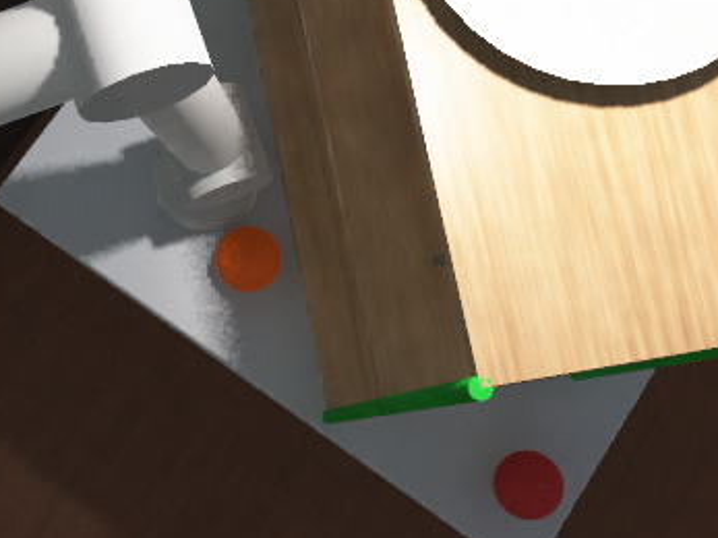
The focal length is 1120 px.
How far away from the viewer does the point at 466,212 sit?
2.290ft

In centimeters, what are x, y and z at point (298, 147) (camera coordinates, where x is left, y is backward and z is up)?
(6.6, -122.2, 13.2)

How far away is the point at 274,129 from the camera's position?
122.0 cm

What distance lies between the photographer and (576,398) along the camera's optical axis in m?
1.249

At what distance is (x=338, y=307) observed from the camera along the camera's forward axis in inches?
47.30

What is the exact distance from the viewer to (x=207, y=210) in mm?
1168

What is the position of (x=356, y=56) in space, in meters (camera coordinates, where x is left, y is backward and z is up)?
(0.002, -0.976, 0.184)

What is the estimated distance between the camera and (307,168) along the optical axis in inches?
48.02

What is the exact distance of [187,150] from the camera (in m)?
0.921

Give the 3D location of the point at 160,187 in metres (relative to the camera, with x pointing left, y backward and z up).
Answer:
(0.209, -1.162, 0.086)

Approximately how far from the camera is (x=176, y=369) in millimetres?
2020

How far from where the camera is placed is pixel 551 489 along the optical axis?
3.817ft
